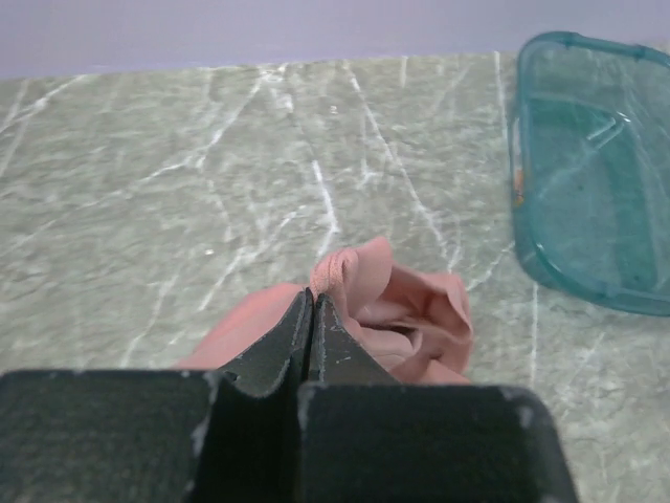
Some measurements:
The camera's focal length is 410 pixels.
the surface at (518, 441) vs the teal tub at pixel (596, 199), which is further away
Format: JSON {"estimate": "teal tub at pixel (596, 199)"}
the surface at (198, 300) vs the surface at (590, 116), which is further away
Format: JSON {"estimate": "surface at (590, 116)"}
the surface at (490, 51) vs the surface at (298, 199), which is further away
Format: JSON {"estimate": "surface at (490, 51)"}
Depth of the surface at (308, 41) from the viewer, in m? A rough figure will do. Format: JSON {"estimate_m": 0.56}
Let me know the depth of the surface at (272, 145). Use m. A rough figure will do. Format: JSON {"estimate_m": 0.52}
